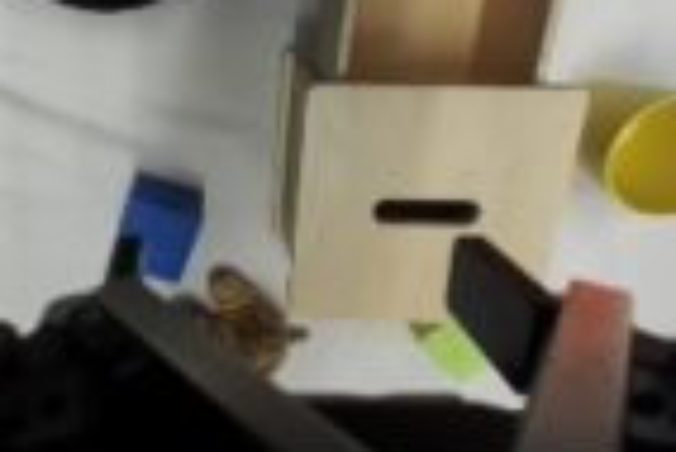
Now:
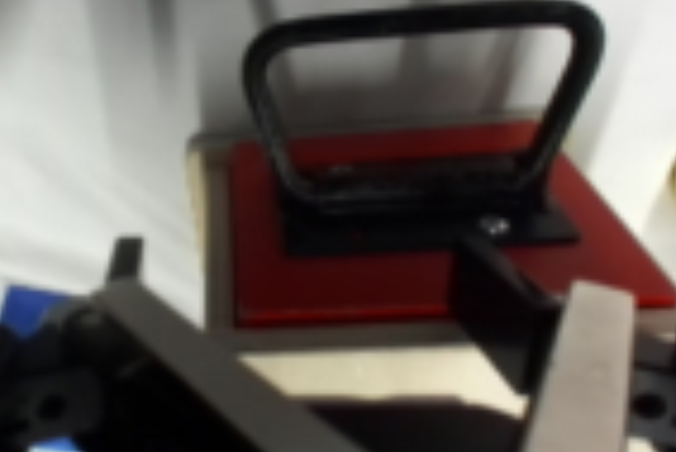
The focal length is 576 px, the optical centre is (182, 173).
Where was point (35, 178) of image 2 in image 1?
[181, 81]
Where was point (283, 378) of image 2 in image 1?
[351, 114]
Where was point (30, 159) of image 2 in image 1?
[182, 67]
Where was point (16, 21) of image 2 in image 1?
out of view
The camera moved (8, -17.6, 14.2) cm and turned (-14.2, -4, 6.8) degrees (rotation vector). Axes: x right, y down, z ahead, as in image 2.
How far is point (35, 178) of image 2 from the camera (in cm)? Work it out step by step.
Match in image 1: (181, 81)
Lens distortion: small
With the camera's turn undone = (181, 81) rotated by (14.2, 4, -6.8) degrees = (202, -76)
Shift in y = -76 - 178 = -254 px
Pixels from centre = -76 - 173 = -249 px
Depth = (focal length × move down - pixels from centre × move ahead) / shift = (576 × (-17.6) - (-249) × 14.2) / (-254) = (-10137.6 - (-3535.8)) / (-254) = -6601.8 / (-254) = 26.0 cm
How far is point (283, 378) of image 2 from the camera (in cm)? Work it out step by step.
Match in image 1: (351, 114)
Lens distortion: small
With the camera's turn undone = (351, 114) rotated by (14.2, 4, -6.8) degrees = (390, -65)
Shift in y = -65 - 378 = -443 px
Pixels from centre = -65 - 173 = -238 px
Depth = (focal length × move down - pixels from centre × move ahead) / shift = (576 × (-17.6) - (-238) × 14.2) / (-443) = (-10137.6 - (-3379.6)) / (-443) = -6758 / (-443) = 15.3 cm
